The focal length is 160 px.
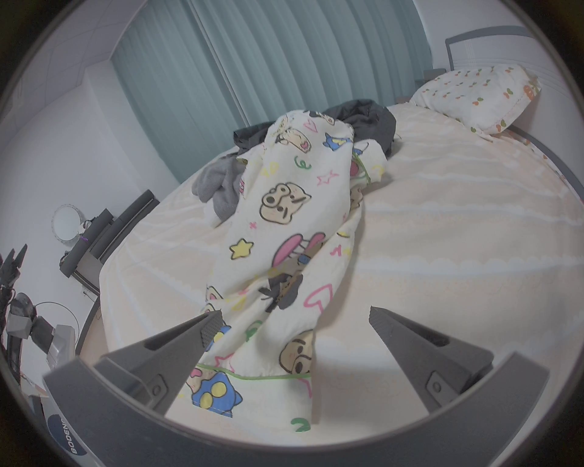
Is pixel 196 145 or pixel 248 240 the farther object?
pixel 196 145

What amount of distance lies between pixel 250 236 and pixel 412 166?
10.66 inches

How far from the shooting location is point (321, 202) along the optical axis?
5.72 inches

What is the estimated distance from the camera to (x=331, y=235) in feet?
0.471

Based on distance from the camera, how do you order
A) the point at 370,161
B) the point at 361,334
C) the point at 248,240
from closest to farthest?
the point at 361,334 < the point at 248,240 < the point at 370,161

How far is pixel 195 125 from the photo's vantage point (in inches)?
55.70

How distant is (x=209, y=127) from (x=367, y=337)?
205.0 cm

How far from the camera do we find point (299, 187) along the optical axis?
0.159 m

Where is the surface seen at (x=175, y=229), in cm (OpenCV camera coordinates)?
(-31.4, -0.9, 36.6)

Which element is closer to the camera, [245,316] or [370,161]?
[245,316]

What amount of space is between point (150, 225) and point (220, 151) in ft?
4.702

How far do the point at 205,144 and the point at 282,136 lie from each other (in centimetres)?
198.1

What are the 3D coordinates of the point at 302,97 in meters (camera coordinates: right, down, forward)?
(0.090, -1.126, 1.049)

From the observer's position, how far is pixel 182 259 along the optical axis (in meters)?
0.250

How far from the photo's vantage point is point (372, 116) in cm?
25.7

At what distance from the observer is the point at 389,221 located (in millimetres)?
155

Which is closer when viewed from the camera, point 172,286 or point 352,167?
point 352,167

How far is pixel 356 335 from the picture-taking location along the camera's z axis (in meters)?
0.097

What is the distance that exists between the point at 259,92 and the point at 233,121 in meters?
0.409

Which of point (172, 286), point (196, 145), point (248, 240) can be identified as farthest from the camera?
point (196, 145)

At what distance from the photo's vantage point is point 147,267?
0.941 feet

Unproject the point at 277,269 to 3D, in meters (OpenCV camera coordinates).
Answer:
(-0.012, 0.031, 0.133)

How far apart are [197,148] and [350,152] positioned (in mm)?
2176
